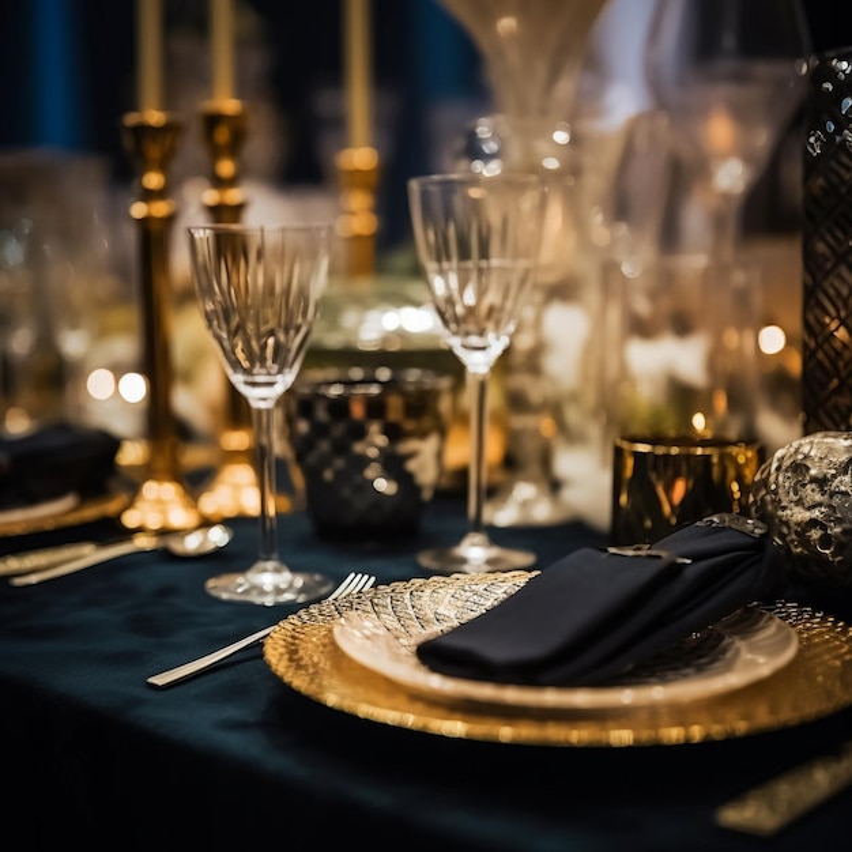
Between the tall stemmed glass at (477, 310) and the white dinner plate at (644, 685), the distance is 16.0 inches.
The estimated width of the black faceted votive holder at (369, 448) is 4.1 inches.
Depth-wise, of the folded cloth napkin at (613, 607) and the tall stemmed glass at (477, 310), the nearer is the folded cloth napkin.
The physical length of the gold candlestick holder at (158, 323) comes to roughly 12.0 inches.
The span of the white dinner plate at (644, 685) along its longest direction is 8.4 inches.
Measured along its longest side, the tall stemmed glass at (477, 310) is about 10.0 inches.
